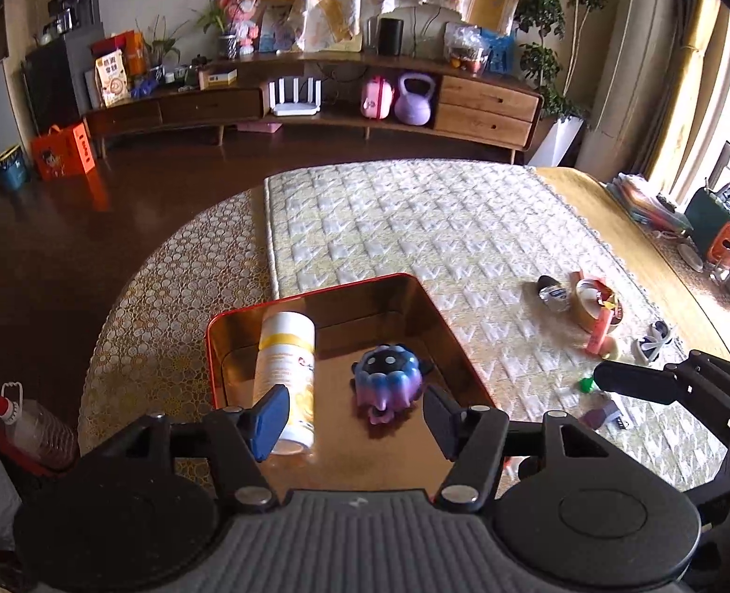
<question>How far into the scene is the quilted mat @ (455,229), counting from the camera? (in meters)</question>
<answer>0.456</answer>
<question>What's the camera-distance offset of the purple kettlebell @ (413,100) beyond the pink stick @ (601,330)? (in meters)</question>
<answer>1.132</answer>
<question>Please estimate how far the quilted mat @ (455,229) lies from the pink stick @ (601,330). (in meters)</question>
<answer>0.230</answer>
